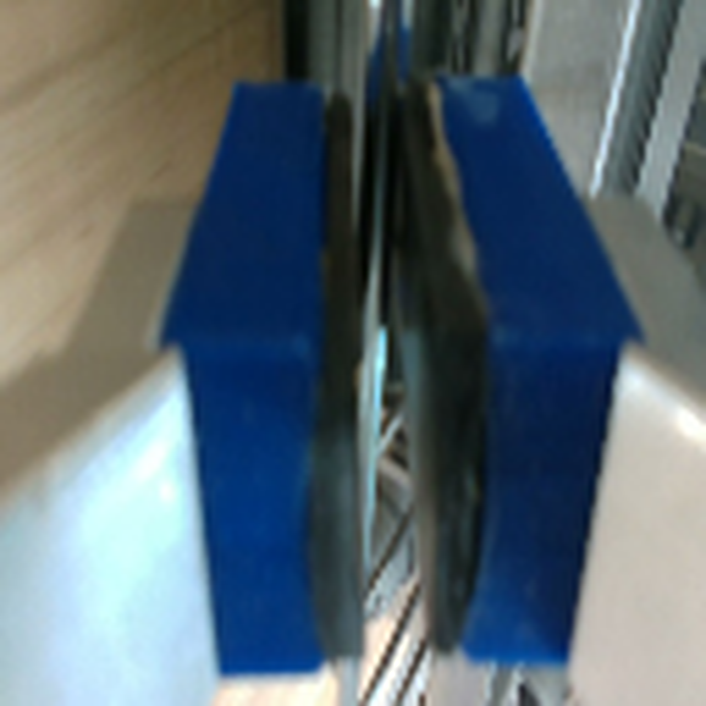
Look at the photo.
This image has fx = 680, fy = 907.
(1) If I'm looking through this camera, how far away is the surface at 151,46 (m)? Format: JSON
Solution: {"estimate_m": 0.167}
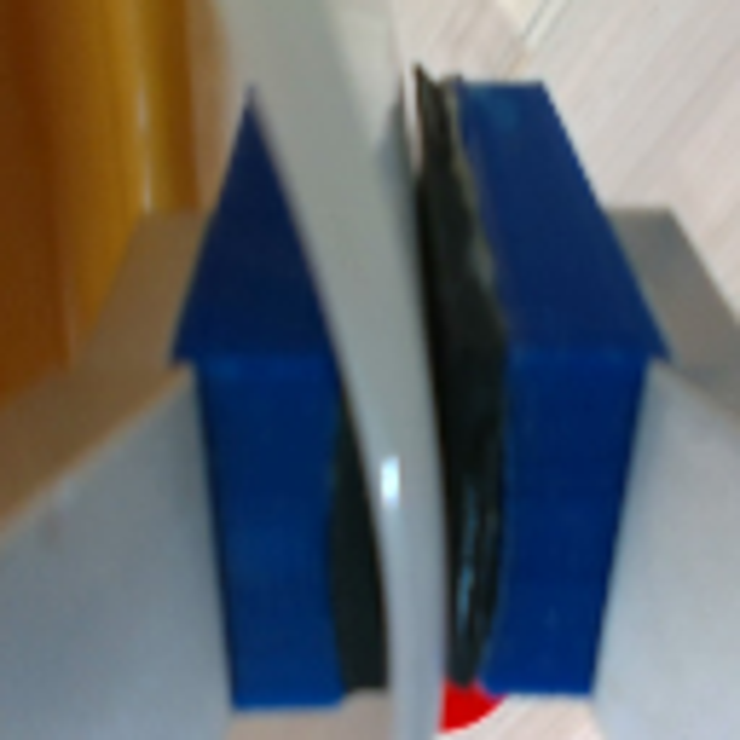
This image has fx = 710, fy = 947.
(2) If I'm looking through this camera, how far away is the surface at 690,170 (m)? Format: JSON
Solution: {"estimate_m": 0.306}
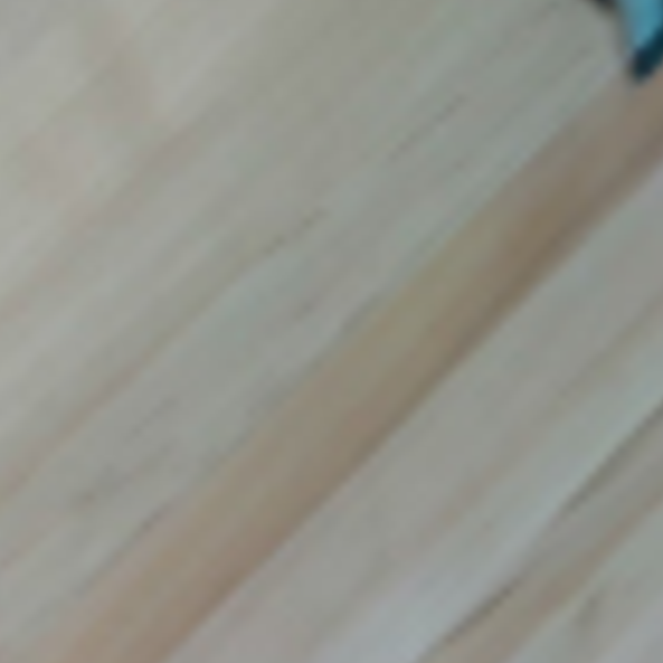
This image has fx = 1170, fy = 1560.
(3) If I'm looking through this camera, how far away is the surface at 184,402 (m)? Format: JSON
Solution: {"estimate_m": 0.328}
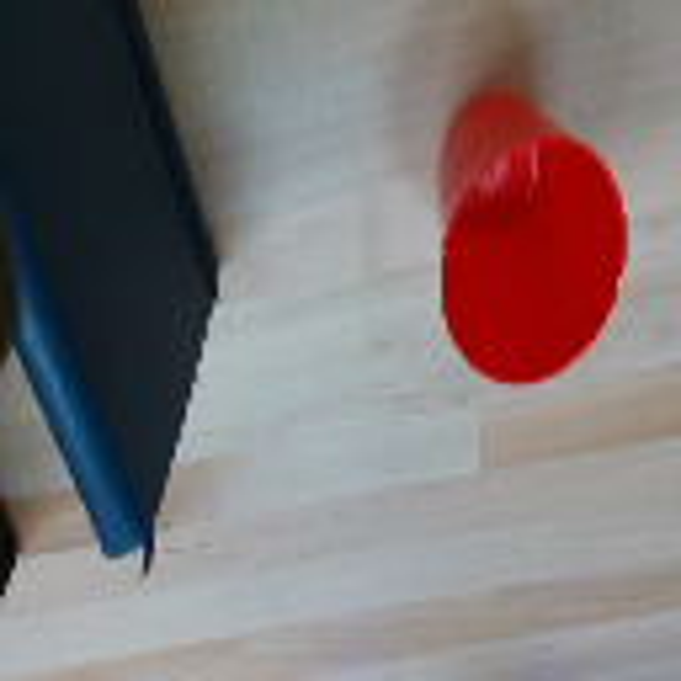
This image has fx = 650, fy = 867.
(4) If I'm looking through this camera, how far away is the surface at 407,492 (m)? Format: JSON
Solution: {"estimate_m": 0.395}
